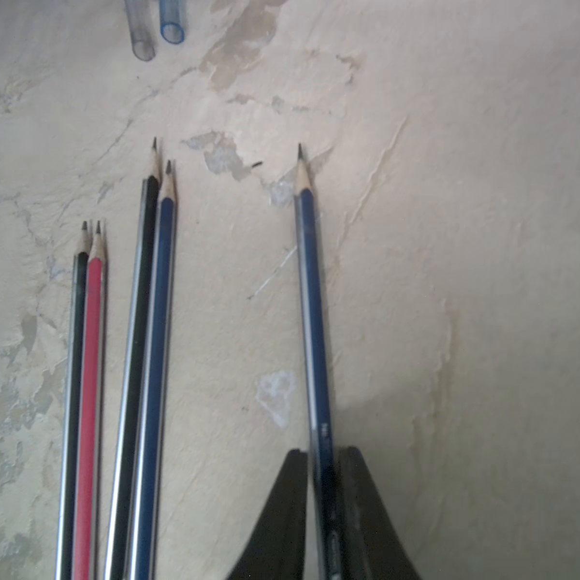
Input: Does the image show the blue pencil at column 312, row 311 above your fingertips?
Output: yes
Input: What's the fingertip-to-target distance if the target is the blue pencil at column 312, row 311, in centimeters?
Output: 4.5 centimeters
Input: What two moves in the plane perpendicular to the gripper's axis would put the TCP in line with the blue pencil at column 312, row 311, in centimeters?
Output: left: 0.4 centimeters and up: 3.4 centimeters
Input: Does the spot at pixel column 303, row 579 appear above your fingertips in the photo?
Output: no
